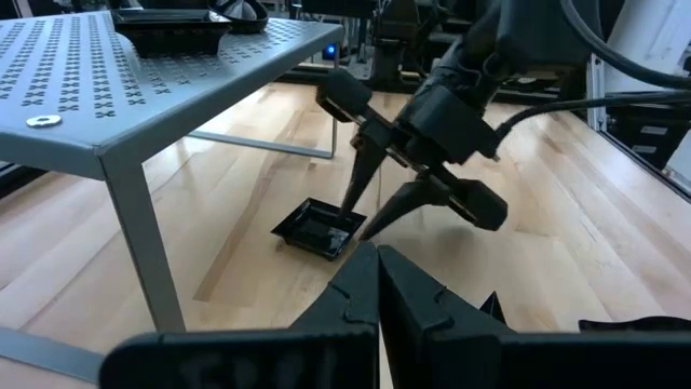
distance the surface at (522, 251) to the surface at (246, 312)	11 inches
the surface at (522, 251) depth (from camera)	14 inches
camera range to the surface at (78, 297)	10 inches
